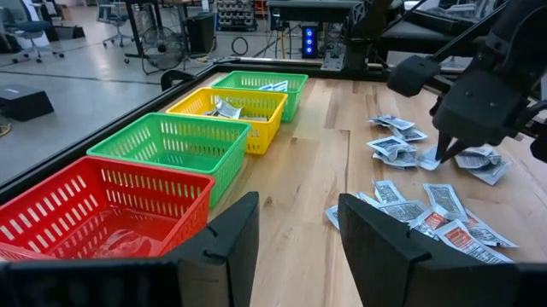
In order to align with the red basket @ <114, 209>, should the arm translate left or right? left
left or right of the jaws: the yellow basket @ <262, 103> left
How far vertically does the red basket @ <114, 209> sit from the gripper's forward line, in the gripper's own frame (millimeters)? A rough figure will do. 102 millimetres down
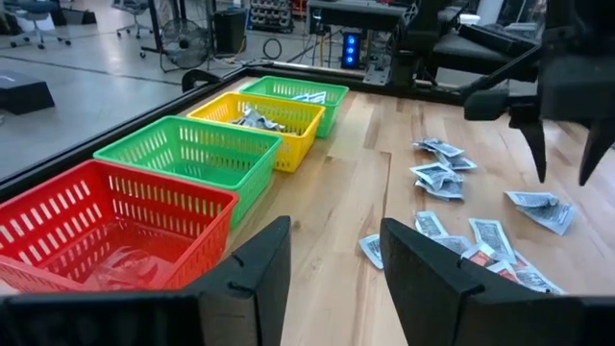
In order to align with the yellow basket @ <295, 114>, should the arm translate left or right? left
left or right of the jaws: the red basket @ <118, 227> left
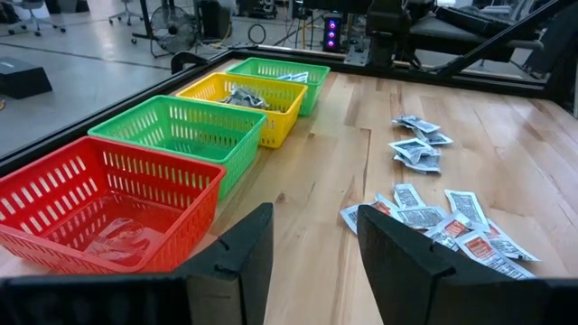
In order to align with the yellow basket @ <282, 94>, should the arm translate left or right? left
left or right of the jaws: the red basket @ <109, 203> left
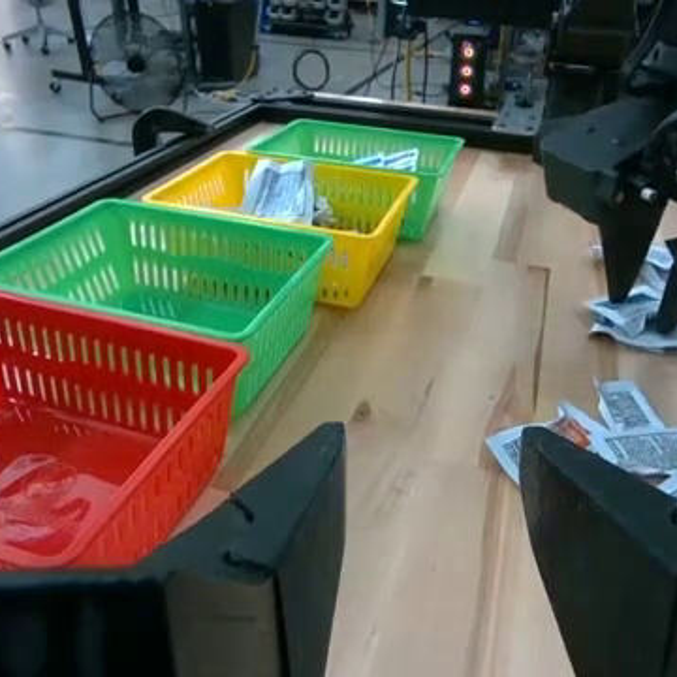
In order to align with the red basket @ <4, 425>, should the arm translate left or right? left
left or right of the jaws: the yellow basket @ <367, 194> left
